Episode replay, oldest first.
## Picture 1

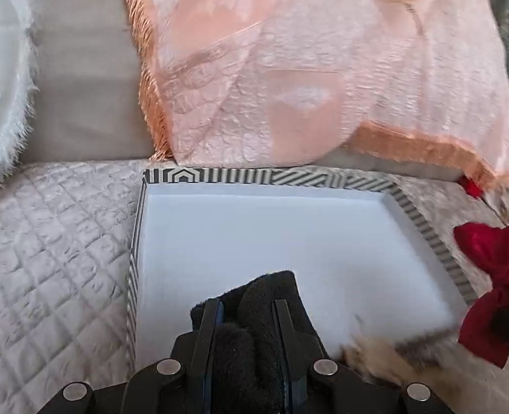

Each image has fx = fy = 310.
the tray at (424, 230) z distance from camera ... 34.2 cm.
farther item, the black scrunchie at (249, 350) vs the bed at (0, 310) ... The bed.
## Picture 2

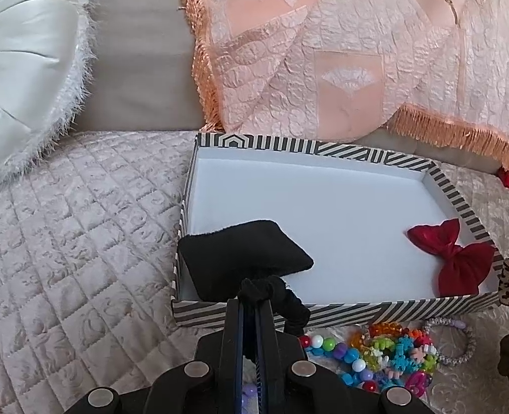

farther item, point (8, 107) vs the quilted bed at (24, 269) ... Point (8, 107).
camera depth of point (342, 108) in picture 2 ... 42.5 cm.
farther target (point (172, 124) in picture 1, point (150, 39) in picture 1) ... Point (172, 124) in picture 1.
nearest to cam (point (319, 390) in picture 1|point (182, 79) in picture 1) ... Point (319, 390) in picture 1.
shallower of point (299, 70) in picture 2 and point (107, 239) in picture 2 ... Point (107, 239) in picture 2.
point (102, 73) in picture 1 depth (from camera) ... 36.6 cm.
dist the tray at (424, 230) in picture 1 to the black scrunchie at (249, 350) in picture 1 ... 33.0 cm.
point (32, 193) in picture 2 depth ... 29.8 cm.
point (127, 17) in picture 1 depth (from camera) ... 33.5 cm.
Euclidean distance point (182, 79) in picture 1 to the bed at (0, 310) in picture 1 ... 32.8 cm.
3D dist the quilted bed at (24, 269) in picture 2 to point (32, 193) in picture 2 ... 11.9 cm.
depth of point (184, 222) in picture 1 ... 31.5 cm.
